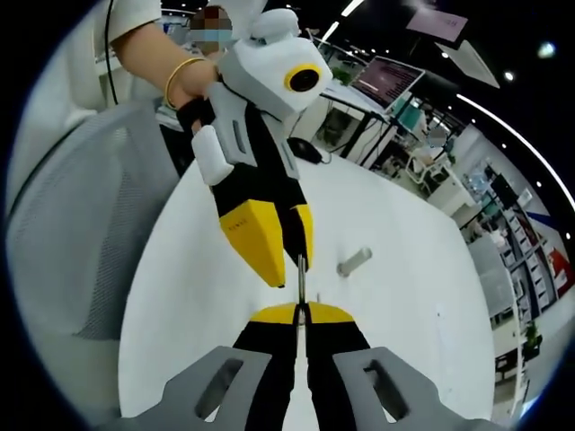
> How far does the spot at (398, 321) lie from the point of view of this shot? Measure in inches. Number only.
11
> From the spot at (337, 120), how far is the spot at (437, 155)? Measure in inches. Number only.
54
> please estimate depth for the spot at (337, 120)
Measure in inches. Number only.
89
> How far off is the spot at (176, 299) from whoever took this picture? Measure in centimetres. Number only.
18
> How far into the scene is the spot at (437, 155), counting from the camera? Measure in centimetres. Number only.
174
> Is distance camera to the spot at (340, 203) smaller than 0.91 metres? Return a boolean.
True
